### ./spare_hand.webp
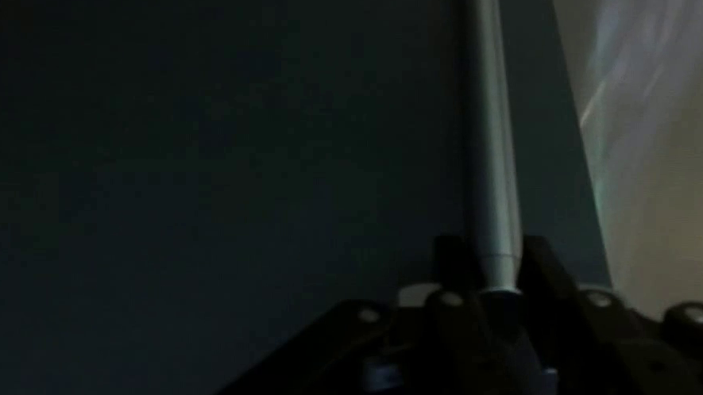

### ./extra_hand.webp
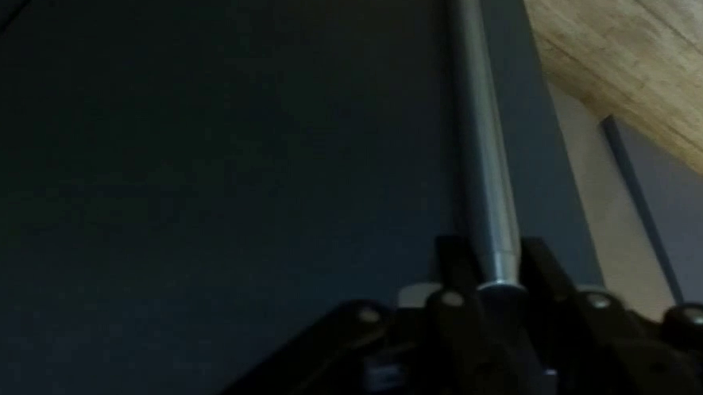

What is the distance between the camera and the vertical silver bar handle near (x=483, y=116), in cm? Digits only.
19.0
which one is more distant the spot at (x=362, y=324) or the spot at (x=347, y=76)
spot at (x=347, y=76)
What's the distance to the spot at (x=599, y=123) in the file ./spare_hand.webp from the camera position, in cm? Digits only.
40.7
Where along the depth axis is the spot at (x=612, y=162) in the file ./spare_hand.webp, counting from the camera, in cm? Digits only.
38.4
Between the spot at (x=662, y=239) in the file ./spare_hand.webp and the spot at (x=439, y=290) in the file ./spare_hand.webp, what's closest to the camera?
spot at (x=439, y=290) in the file ./spare_hand.webp
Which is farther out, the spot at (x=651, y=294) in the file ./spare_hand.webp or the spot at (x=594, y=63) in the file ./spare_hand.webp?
spot at (x=594, y=63) in the file ./spare_hand.webp
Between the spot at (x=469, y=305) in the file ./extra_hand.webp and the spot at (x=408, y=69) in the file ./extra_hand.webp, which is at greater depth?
spot at (x=408, y=69) in the file ./extra_hand.webp
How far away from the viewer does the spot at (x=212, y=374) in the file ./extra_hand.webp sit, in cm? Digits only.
13.6
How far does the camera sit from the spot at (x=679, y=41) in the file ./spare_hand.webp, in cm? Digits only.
51.7
